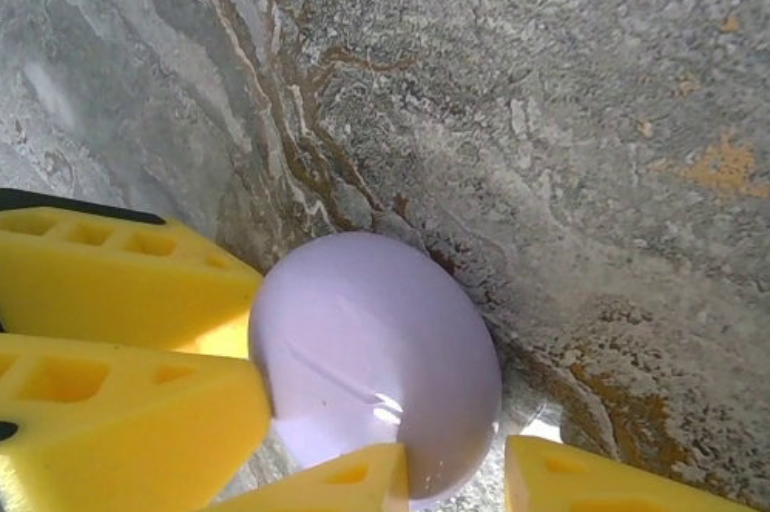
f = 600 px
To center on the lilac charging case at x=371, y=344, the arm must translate left.
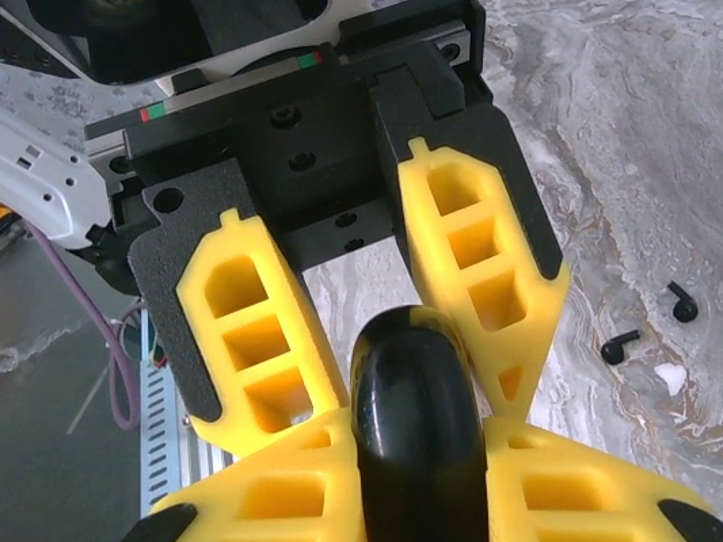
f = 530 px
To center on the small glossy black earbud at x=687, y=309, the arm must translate right.
